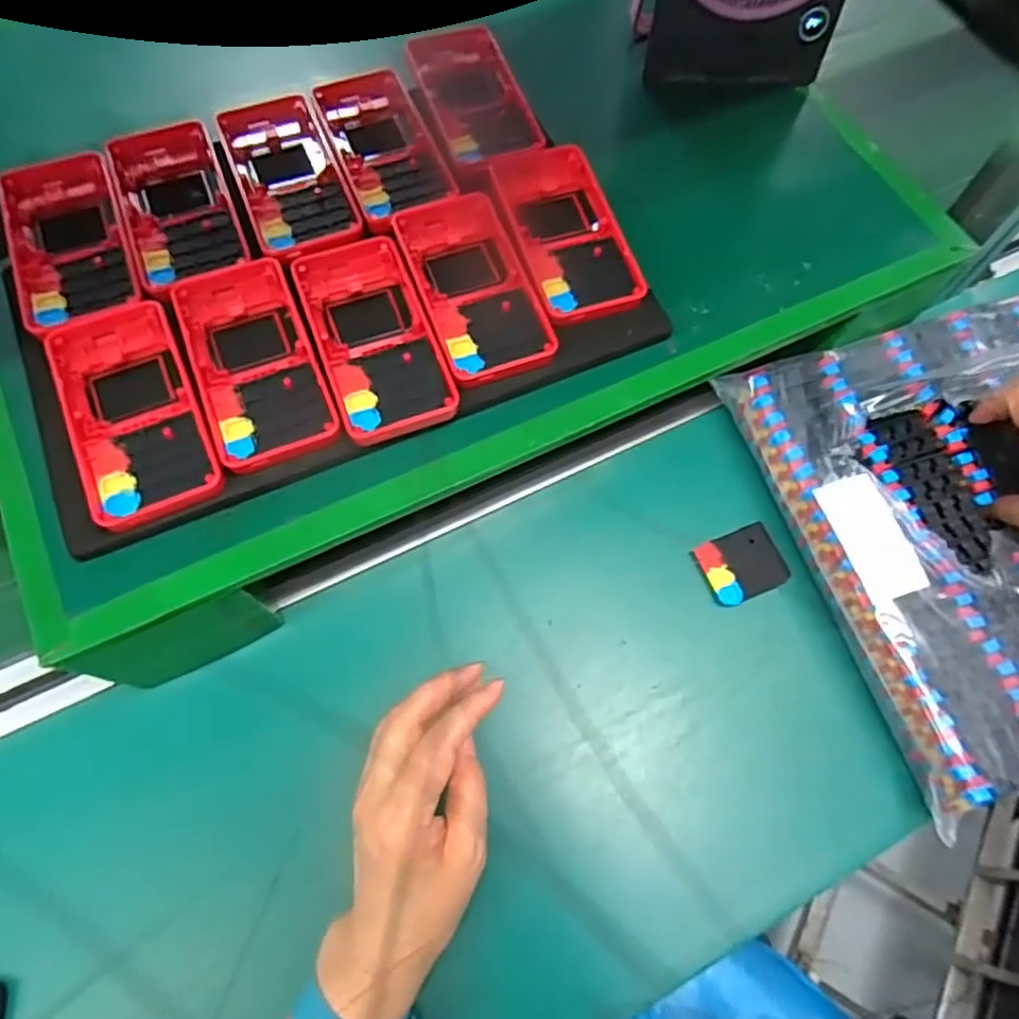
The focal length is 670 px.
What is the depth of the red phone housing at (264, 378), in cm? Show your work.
Endpoints: (220, 270), (284, 461)
True size: about 11.0 cm
Size in the image = sqrt((284 - 220)^2 + (461 - 270)^2) = 201 px
Depth = focal length * true size / size in the image = 670 * 11.0 / 201 = 36.7 cm
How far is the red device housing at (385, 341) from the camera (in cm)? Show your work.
Endpoints: (341, 246), (407, 434)
True size: about 11.3 cm
Size in the image = sqrt((407 - 341)^2 + (434 - 246)^2) = 199 px
Depth = focal length * true size / size in the image = 670 * 11.3 / 199 = 38.0 cm
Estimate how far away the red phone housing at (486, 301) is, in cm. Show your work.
Endpoints: (440, 199), (516, 374)
True size: about 11.1 cm
Size in the image = sqrt((516 - 440)^2 + (374 - 199)^2) = 191 px
Depth = focal length * true size / size in the image = 670 * 11.1 / 191 = 38.9 cm
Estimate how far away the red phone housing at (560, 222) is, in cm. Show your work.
Endpoints: (526, 151), (605, 315)
True size: about 11.1 cm
Size in the image = sqrt((605 - 526)^2 + (315 - 151)^2) = 182 px
Depth = focal length * true size / size in the image = 670 * 11.1 / 182 = 40.9 cm
